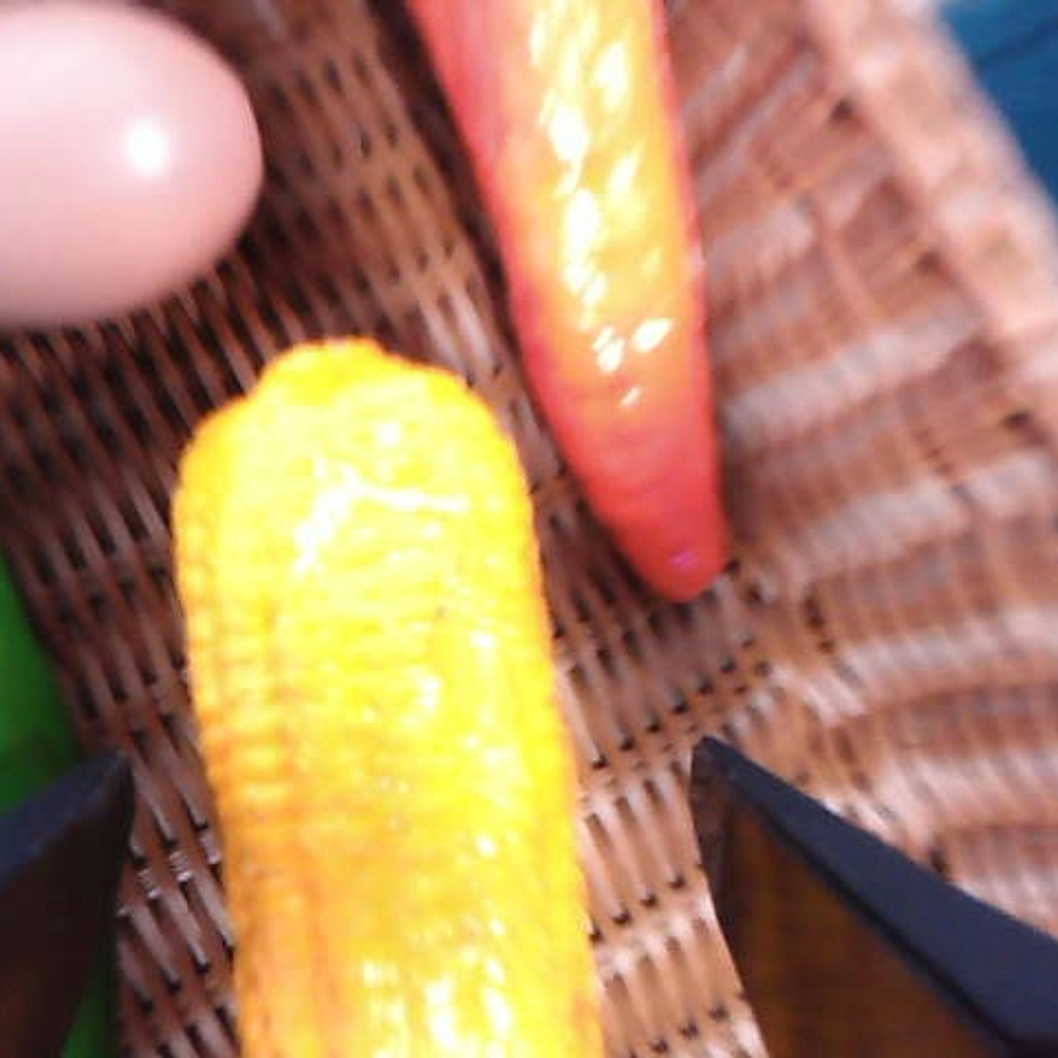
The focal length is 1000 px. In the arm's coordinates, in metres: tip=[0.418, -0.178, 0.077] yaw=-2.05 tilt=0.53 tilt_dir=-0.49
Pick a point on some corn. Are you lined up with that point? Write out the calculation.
Corn: pixel (378, 730)
Going straight down, the gripper lands at: (423, 770)
Offset right in the image ~ -0.005 m
Offset up in the image ~ 0.005 m
Image right, in the arm's axes = (cos(yaw), sin(yaw)) = (cos(-2.05), sin(-2.05)) = (-0.461, -0.887)
Image up, in the arm's axes = (-sin(yaw), cos(yaw)) = (0.887, -0.461)
Move = offset right * image right + offset up * image up = -0.005 * (-0.461, -0.887) + 0.005 * (0.887, -0.461) = (0.007, 0.002) m
Goal = tip + move = (0.418, -0.178) + (0.007, 0.002) = (0.425, -0.176) m
Length of the move = sqrt(0.007**2 + 0.002**2) = 0.007 m
Lined up (within 0.02 m)? 0.007 < 0.02, so yes
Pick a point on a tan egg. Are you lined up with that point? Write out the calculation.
Tan egg: pixel (34, 162)
Going straight down, the gripper lands at: (423, 770)
Offset right in the image ~ -0.051 m
Offset up in the image ~ 0.081 m
Image right, in the arm's axes = (cos(yaw), sin(yaw)) = (cos(-2.05), sin(-2.05)) = (-0.461, -0.887)
Image up, in the arm's axes = (-sin(yaw), cos(yaw)) = (0.887, -0.461)
Move = offset right * image right + offset up * image up = -0.051 * (-0.461, -0.887) + 0.081 * (0.887, -0.461) = (0.095, 0.008) m
Goal = tip + move = (0.418, -0.178) + (0.095, 0.008) = (0.513, -0.170) m
Length of the move = sqrt(0.095**2 + 0.008**2) = 0.095 m
Lined up (within 0.02 m)? 0.095 >= 0.02, so no
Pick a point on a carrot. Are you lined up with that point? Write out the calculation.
Carrot: pixel (600, 265)
Going straight down, the gripper lands at: (423, 770)
Offset right in the image ~ 0.026 m
Offset up in the image ~ 0.069 m
Image right, in the arm's axes = (cos(yaw), sin(yaw)) = (cos(-2.05), sin(-2.05)) = (-0.461, -0.887)
Image up, in the arm's axes = (-sin(yaw), cos(yaw)) = (0.887, -0.461)
Move = offset right * image right + offset up * image up = 0.026 * (-0.461, -0.887) + 0.069 * (0.887, -0.461) = (0.049, -0.055) m
Goal = tip + move = (0.418, -0.178) + (0.049, -0.055) = (0.467, -0.233) m
Length of the move = sqrt(0.049**2 + (-0.055)**2) = 0.074 m
Lined up (within 0.02 m)? 0.074 >= 0.02, so no
